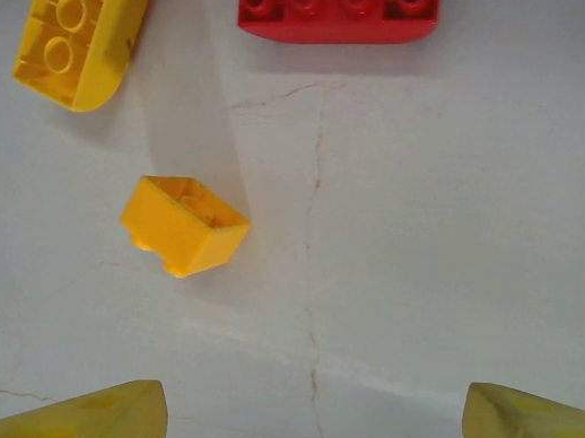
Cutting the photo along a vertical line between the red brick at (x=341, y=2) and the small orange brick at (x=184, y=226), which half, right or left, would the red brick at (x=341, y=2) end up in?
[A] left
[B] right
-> B
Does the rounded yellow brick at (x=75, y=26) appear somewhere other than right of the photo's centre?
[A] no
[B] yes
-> B
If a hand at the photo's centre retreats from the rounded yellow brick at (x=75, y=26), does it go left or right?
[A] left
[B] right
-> B
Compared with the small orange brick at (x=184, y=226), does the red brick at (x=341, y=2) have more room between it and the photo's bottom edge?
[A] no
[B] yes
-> B
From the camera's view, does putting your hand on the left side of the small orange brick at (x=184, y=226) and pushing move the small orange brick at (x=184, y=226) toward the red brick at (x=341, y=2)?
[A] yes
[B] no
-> A
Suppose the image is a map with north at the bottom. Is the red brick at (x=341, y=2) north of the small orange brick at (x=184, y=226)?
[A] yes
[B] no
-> B
